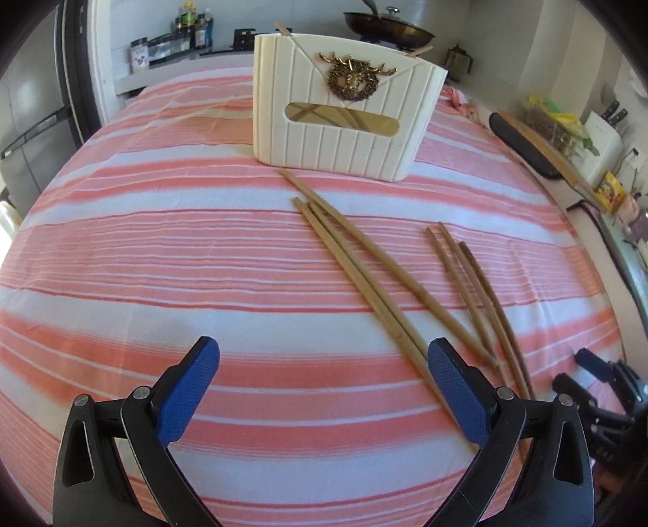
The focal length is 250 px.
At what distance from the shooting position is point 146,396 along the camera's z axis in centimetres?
6.1

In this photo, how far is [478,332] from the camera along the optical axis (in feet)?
0.482

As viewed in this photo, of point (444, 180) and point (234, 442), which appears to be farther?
point (444, 180)

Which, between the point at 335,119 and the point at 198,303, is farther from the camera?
the point at 335,119

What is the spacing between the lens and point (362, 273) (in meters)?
0.160

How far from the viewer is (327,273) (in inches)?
6.27

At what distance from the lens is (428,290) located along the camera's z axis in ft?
0.528

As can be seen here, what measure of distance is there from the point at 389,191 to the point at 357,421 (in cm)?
19.1

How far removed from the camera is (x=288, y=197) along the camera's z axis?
0.195 metres

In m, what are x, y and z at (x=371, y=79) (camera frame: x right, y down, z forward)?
(0.038, -0.142, 0.147)

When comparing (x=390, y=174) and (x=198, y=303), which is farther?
(x=390, y=174)

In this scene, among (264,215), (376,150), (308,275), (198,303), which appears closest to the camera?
(198,303)

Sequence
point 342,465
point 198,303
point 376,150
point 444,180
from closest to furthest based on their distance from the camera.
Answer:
point 342,465 < point 198,303 < point 376,150 < point 444,180

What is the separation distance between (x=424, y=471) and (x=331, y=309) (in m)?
0.112

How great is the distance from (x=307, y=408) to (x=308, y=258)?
93 mm

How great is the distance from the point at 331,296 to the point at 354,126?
142mm

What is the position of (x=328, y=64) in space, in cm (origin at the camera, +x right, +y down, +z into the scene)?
(0.5, -15.1, 13.9)

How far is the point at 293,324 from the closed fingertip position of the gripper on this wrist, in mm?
17

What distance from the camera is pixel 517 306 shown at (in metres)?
0.166

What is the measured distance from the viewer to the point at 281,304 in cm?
14.3

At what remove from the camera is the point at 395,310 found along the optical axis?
0.146m

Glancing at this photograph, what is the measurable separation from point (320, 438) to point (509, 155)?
0.594 m

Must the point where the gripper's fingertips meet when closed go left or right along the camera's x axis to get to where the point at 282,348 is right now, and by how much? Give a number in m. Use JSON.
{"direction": "left", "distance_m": 0.021}

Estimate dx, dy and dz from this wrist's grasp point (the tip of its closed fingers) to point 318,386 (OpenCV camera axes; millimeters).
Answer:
(-1, 26, -12)

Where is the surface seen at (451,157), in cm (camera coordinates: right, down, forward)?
(18.3, -15.7, 29.5)

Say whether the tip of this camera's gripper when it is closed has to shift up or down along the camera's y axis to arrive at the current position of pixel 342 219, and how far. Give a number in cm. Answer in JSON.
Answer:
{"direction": "up", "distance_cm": 7.0}

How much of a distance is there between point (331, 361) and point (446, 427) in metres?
0.080
